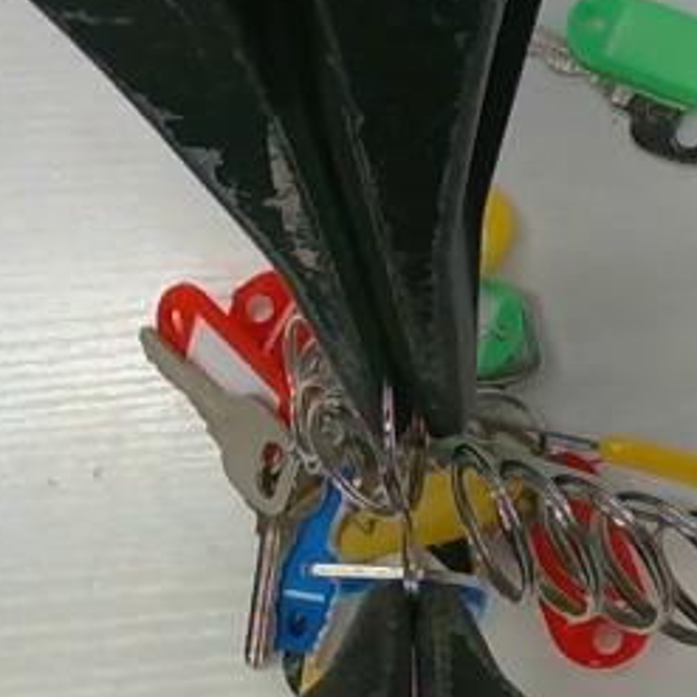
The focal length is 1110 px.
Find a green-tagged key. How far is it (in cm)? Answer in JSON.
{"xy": [667, 66], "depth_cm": 25.0}
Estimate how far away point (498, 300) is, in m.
0.246
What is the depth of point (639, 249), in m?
0.251
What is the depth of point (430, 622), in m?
0.126
